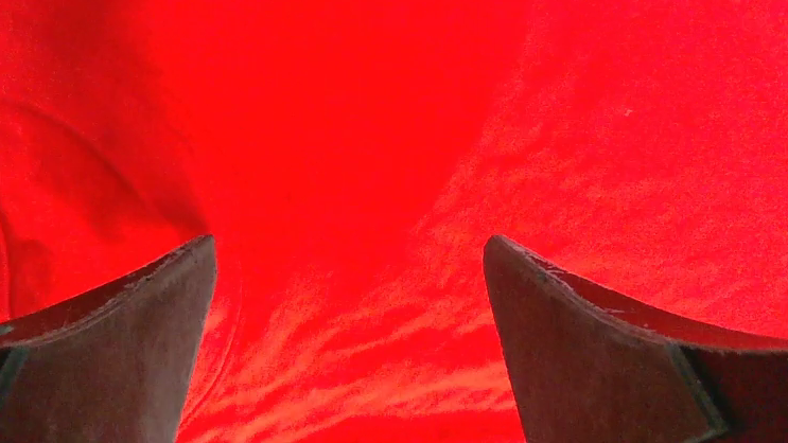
- how much left or right till im lined up with the red cloth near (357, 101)
- Right 0.3 centimetres.
- What's the approach distance from the fingertips to the red cloth?
- 3.7 centimetres.
